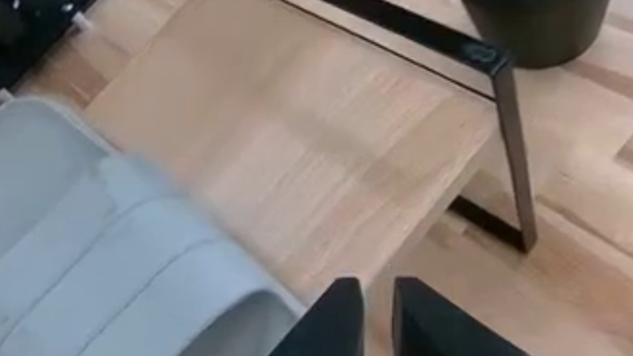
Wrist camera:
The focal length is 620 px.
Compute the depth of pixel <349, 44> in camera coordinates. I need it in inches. About 11.2 in.
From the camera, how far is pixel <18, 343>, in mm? About 199 mm.
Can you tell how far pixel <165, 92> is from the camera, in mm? About 316 mm.
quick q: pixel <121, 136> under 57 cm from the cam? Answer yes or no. Yes.
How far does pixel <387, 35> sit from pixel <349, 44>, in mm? About 18 mm.
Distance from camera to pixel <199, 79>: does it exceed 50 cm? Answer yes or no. No.
